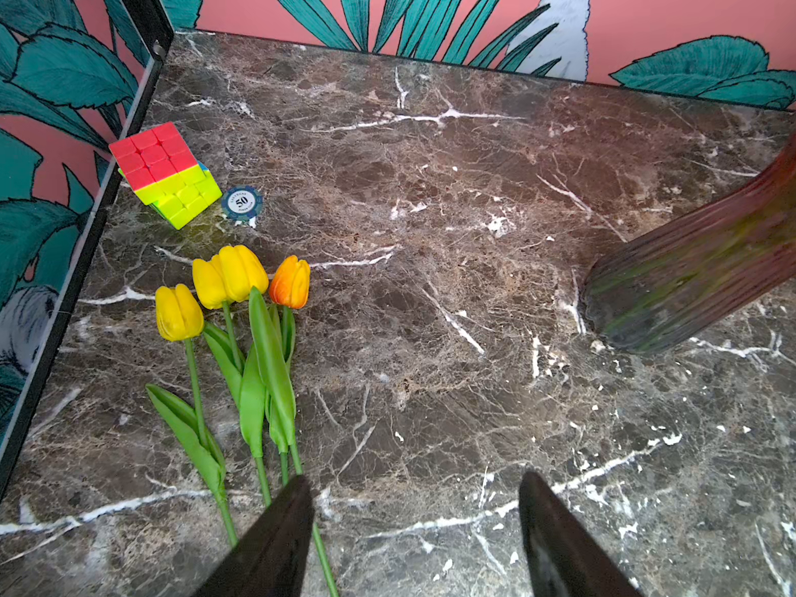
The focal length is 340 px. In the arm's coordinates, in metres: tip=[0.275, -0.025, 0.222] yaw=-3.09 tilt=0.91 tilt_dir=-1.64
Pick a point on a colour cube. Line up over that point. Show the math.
Colour cube: at (171, 181)
Spot straight below the gripper: (375, 474)
Error right in the image ≈ -0.189 m
Error up in the image ≈ 0.219 m
Image right, in the arm's axes = (cos(yaw), sin(yaw)) = (cos(-3.09), sin(-3.09)) = (-0.999, -0.052)
Image up, in the arm's axes = (-sin(yaw), cos(yaw)) = (0.052, -0.999)
Move = error right · image right + error up · image up = -0.189 · (-0.999, -0.052) + 0.219 · (0.052, -0.999) = (0.200, -0.209) m
New position = tip + move = (0.275, -0.025) + (0.200, -0.209) = (0.475, -0.234) m
Length of the move = √(0.200² + (-0.209)²) = 0.289 m
Already lined up (within 0.02 m)? 0.289 ≥ 0.02, so no
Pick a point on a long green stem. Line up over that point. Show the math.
Long green stem: at (188, 342)
Spot straight below the gripper: (375, 474)
Error right in the image ≈ -0.163 m
Error up in the image ≈ 0.097 m
Image right, in the arm's axes = (cos(yaw), sin(yaw)) = (cos(-3.09), sin(-3.09)) = (-0.999, -0.052)
Image up, in the arm's axes = (-sin(yaw), cos(yaw)) = (0.052, -0.999)
Move = error right · image right + error up · image up = -0.163 · (-0.999, -0.052) + 0.097 · (0.052, -0.999) = (0.168, -0.088) m
New position = tip + move = (0.275, -0.025) + (0.168, -0.088) = (0.443, -0.113) m
Length of the move = √(0.168² + (-0.088)²) = 0.190 m
Already lined up (within 0.02 m)? 0.190 ≥ 0.02, so no
